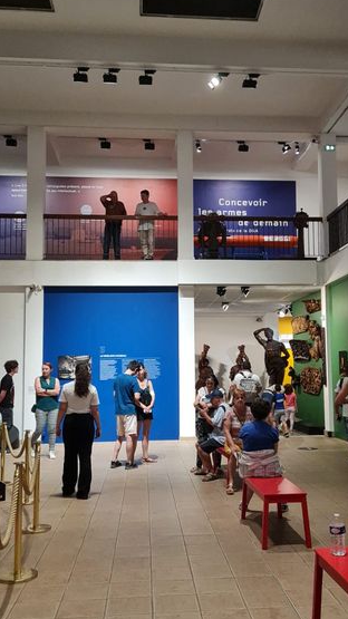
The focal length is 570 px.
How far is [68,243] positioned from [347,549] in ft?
38.8

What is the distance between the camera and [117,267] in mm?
12610

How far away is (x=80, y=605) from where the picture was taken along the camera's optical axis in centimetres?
383

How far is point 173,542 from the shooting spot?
205 inches

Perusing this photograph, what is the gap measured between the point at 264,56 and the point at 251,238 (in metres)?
4.97

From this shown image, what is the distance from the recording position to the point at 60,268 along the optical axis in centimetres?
1264

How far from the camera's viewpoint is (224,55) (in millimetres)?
10313

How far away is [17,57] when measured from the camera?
33.1 ft

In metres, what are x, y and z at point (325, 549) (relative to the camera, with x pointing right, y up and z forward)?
(0.95, -1.51, 3.50)

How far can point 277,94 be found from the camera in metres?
12.4

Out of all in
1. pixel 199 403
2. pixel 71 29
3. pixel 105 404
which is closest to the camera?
pixel 199 403

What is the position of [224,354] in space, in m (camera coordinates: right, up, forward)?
(1.81, -1.60, 20.12)

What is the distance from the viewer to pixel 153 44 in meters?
10.2

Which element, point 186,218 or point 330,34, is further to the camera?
point 186,218

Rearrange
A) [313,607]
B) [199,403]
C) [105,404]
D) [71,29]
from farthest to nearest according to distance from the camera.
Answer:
1. [105,404]
2. [71,29]
3. [199,403]
4. [313,607]

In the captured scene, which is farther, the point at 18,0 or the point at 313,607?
the point at 18,0

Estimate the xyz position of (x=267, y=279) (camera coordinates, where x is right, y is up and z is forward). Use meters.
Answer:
(2.11, 0.68, 12.76)

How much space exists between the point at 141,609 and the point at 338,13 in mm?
9528

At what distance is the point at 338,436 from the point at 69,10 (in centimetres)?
974

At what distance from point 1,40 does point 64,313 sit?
18.0 ft

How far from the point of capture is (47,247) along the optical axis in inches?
563

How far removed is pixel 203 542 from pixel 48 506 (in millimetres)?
2261

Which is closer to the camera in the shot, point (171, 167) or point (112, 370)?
point (112, 370)
